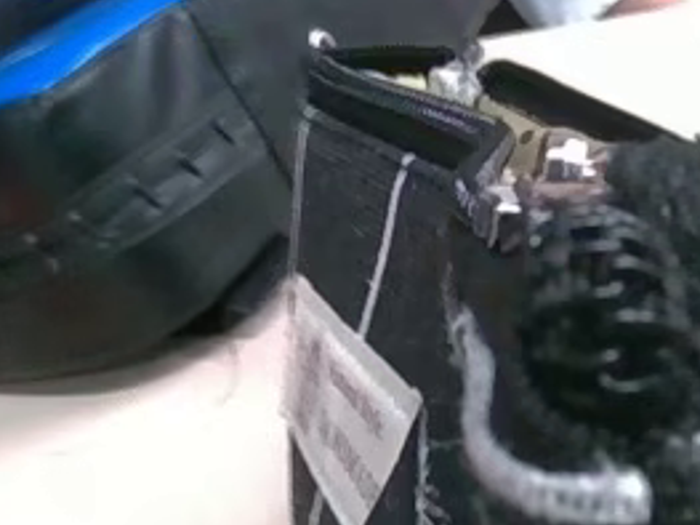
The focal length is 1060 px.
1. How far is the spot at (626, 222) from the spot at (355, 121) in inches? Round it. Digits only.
4
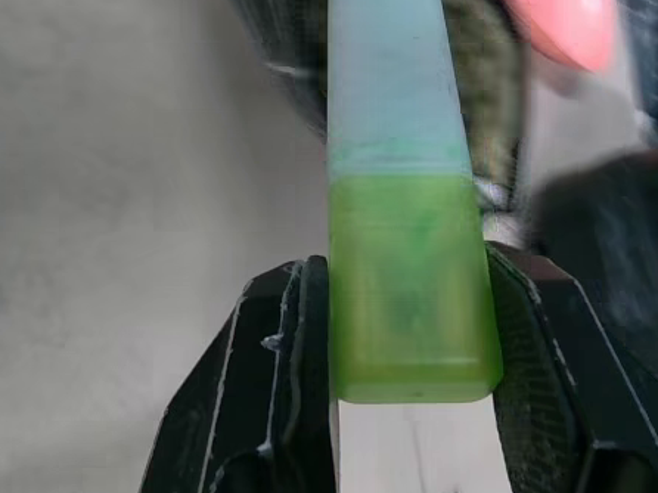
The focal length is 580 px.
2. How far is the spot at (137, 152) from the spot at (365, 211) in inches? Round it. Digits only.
5
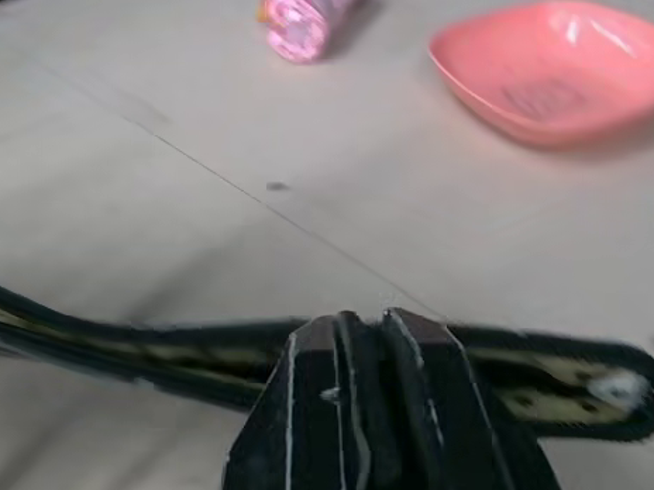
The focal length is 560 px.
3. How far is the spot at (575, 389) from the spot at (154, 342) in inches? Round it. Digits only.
3
